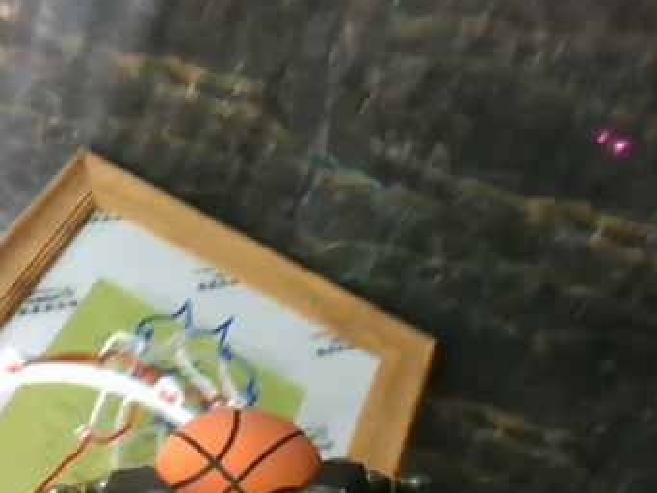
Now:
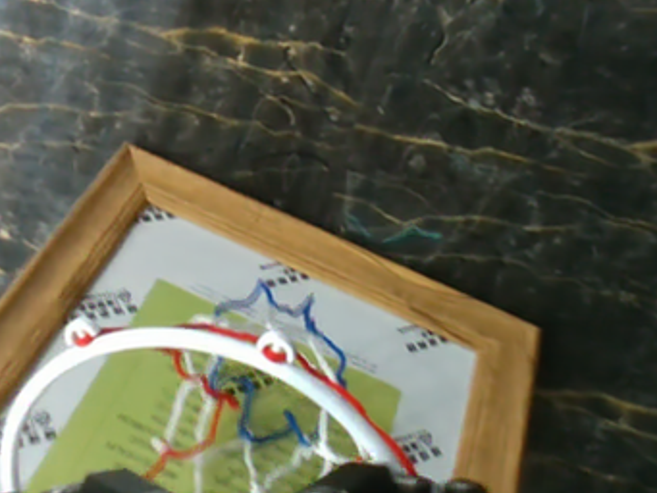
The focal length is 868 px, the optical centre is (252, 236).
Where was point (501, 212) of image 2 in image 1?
[411, 245]
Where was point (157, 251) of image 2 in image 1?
[102, 252]
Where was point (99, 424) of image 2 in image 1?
[35, 407]
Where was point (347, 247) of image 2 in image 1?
[273, 263]
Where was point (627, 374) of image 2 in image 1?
[504, 394]
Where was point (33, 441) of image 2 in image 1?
out of view
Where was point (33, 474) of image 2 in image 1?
out of view
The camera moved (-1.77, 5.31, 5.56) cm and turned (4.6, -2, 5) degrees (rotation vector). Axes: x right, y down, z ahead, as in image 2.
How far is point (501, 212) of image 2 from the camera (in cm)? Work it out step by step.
Same point in image 1: (411, 245)
Lens distortion: small
Without the rotation = (411, 245) rotated by (-4.6, 2, -5) degrees = (446, 300)
Shift in y = 300 - 212 = 88 px
Pixels from centre = 300 - 236 = 64 px
Depth = (focal length * move down - pixels from centre * move ahead) / shift = (868 * 5.31 - 64 * 5.56) / 88 = (4609.08 - 355.84) / 88 = 4253.24 / 88 = 48.3 cm
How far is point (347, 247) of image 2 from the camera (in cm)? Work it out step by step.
Same point in image 1: (273, 263)
Lens distortion: small
Without the rotation = (273, 263) rotated by (-4.6, 2, -5) degrees = (309, 330)
Shift in y = 330 - 247 = 83 px
Pixels from centre = 330 - 236 = 94 px
Depth = (focal length * move down - pixels from centre * move ahead) / shift = (868 * 5.31 - 94 * 5.56) / 83 = (4609.08 - 522.64) / 83 = 4086.44 / 83 = 49.2 cm
